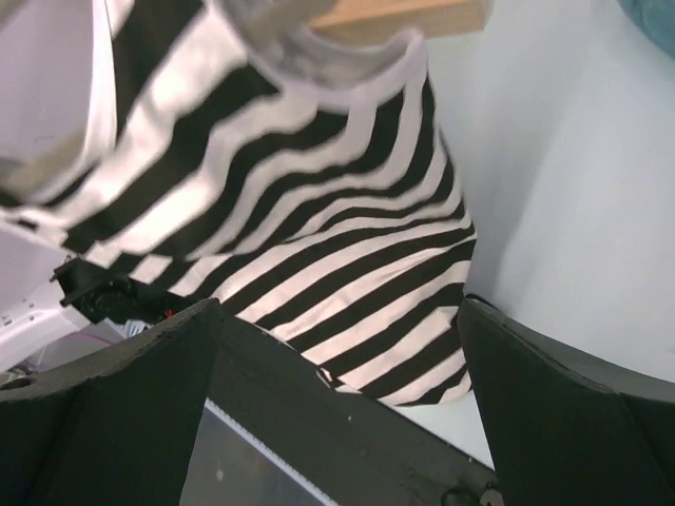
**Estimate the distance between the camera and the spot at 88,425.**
2.8 in

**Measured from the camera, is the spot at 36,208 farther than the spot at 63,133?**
No

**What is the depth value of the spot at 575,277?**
15.1 in

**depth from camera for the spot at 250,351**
21.4 in

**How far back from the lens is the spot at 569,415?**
3.0 in

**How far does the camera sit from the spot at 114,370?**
3.2 in

